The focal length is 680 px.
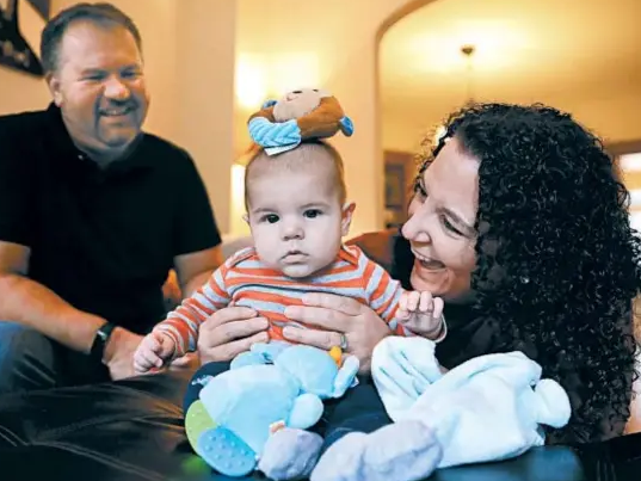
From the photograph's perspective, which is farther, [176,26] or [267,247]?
[176,26]

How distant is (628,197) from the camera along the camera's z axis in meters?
0.82

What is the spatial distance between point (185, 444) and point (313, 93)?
0.41m

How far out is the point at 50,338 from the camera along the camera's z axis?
1.23m

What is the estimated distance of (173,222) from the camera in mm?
1473

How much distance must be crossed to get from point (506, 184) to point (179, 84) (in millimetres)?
2017

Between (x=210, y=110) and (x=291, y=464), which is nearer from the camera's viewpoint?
(x=291, y=464)

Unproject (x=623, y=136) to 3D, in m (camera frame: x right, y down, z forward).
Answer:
(1.89, -0.65, 4.28)

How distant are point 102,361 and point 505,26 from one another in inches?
105

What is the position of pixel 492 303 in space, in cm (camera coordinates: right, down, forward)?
(20, 7, 79)

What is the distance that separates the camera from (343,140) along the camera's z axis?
84 cm

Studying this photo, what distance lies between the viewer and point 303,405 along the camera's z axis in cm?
65

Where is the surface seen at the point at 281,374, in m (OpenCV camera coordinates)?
(-0.04, 0.13, 0.66)

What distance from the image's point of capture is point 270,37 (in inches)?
95.2

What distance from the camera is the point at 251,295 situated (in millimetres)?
795

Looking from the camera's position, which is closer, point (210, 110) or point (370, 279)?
point (370, 279)

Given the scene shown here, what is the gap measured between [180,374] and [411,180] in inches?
20.4

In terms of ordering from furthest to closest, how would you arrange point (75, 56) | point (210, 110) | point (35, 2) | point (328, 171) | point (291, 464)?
point (210, 110), point (35, 2), point (75, 56), point (328, 171), point (291, 464)

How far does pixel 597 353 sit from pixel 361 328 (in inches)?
10.8

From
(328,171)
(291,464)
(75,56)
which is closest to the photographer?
(291,464)

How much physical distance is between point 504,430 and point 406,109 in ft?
6.91

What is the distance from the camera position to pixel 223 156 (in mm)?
2493

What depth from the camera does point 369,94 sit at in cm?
205
